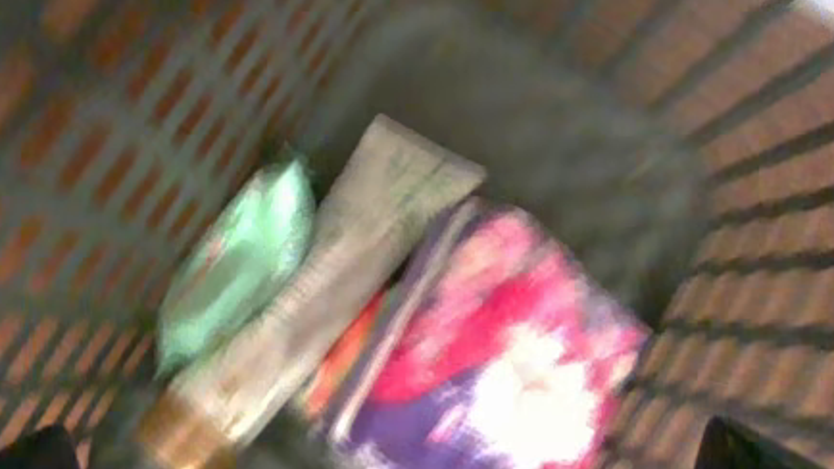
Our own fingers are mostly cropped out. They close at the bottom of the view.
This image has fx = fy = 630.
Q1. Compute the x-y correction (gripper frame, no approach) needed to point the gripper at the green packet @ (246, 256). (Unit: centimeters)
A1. It's 7.1 centimeters to the left and 7.1 centimeters down.

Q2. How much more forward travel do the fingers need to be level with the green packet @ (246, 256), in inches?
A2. 7.8 inches more.

